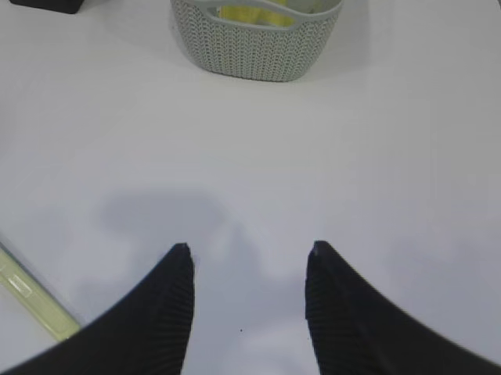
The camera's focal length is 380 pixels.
Query: Tell me how to nudge the arm so it's aiming right at the basket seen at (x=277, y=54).
A: left 0.031 m, then up 0.028 m
B: right 0.031 m, then down 0.028 m
C: right 0.031 m, then up 0.028 m
D: left 0.031 m, then down 0.028 m
Result: C
Query: How far forward, along the gripper's axis, is the basket from the tips of the jaws?
A: 0.252 m
B: 0.117 m
Result: A
